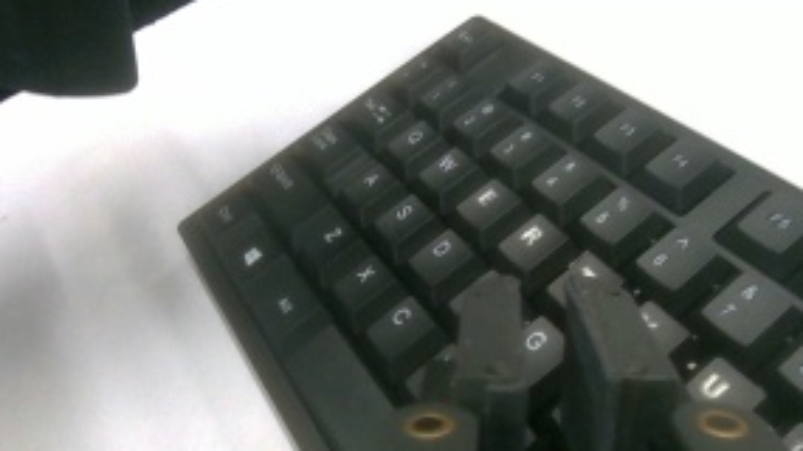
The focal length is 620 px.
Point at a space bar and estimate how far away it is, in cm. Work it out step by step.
Position in the image: (347, 404)
Edges: (313, 420), (372, 381)
Apparent size = √((372 − 313)² + (420 − 381)²) = 71 px
Physical size ≈ 1.6 cm
Distance from the camera = focal length × physical size / apparent size = 620 × 1.6 / 71 = 14.0 cm
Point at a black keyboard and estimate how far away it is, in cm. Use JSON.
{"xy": [494, 164], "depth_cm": 17.2}
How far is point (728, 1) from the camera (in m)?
0.221
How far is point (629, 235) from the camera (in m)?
0.143
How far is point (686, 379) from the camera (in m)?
0.122
